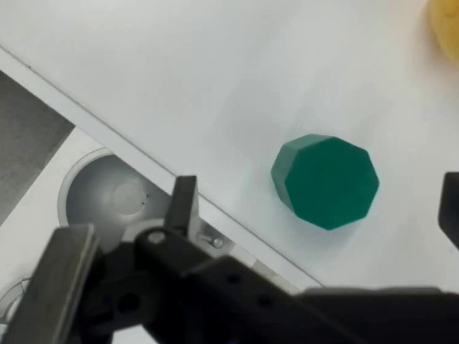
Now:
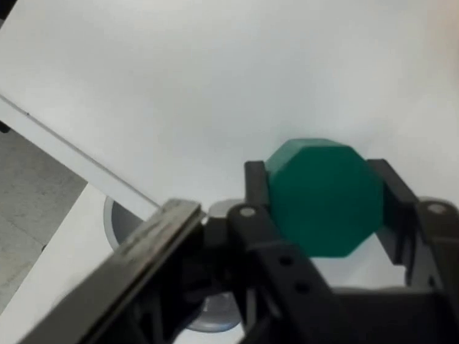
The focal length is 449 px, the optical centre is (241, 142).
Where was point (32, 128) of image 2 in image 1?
[33, 81]
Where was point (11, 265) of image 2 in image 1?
out of view
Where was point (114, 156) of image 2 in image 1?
[111, 111]
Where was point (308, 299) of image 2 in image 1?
on the gripper
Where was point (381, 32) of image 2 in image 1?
[351, 14]
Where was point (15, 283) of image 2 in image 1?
out of view
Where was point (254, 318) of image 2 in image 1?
on the gripper
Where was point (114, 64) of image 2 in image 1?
[115, 27]
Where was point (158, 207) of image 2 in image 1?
[149, 159]
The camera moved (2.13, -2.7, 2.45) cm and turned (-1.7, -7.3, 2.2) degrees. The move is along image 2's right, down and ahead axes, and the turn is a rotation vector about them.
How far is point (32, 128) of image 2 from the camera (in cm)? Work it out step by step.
Same point in image 1: (33, 81)
Lens distortion: small
Corrected for the turn = (33, 81) rotated by (1.7, 7.3, -2.2) degrees = (96, 77)
Parallax in x = 96 − 32 = 64 px
Pixels from centre = 96 − 241 = -145 px
Depth = (focal length × move right − pixels from centre × move ahead) / parallax = (449 × 2.13 − (-145) × 2.45) / 64 = (956.37 − (-355.25)) / 64 = 1311.62 / 64 = 20.5 cm
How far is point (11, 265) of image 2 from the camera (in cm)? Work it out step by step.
Same point in image 1: out of view, so can't triangulate
Depth ≈ 107.3 cm
